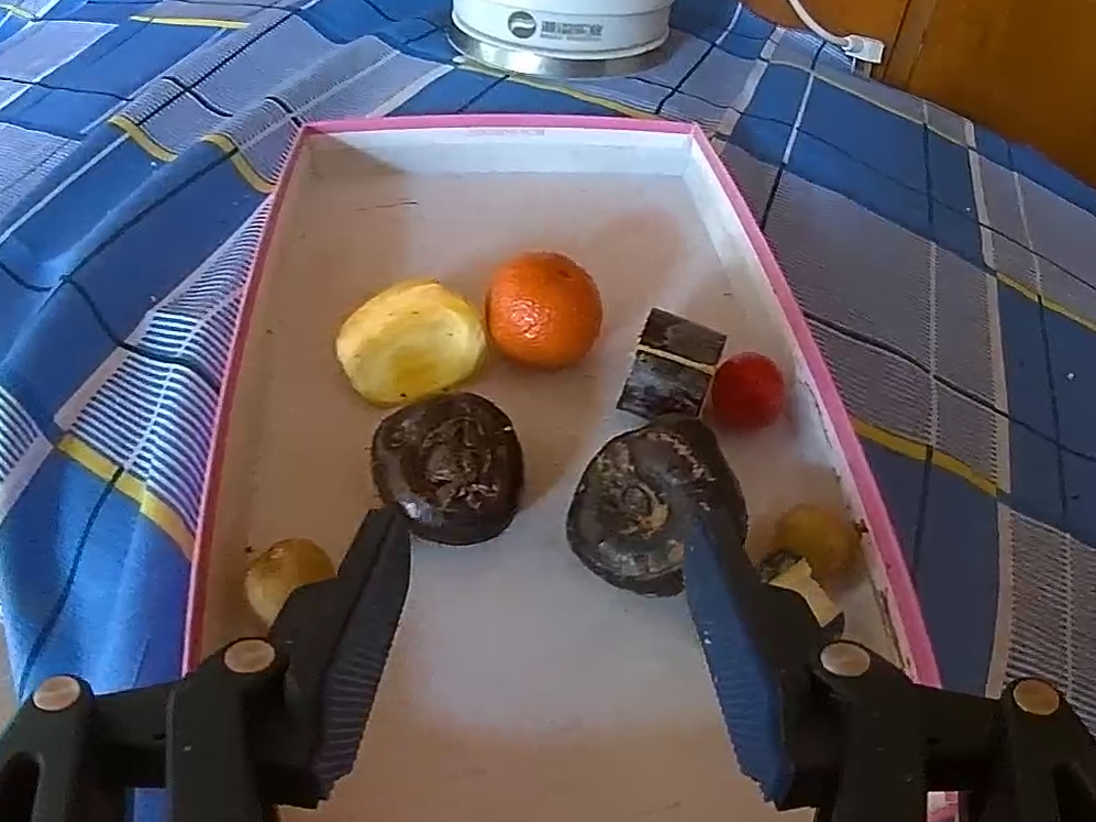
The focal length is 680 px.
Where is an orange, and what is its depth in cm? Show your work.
Pixel: (545, 308)
Opposite edges: (544, 252), (544, 368)
Size in pixels = 368 - 252 = 116 px
Physical size ≈ 3.8 cm
Distance from the camera = focal length * physical size / size in pixels = 680 * 3.8 / 116 = 22.3 cm
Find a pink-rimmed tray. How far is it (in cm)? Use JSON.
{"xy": [545, 780], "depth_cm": 14.8}
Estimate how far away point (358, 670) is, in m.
0.08
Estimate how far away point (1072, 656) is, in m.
0.17
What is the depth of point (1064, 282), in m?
0.33
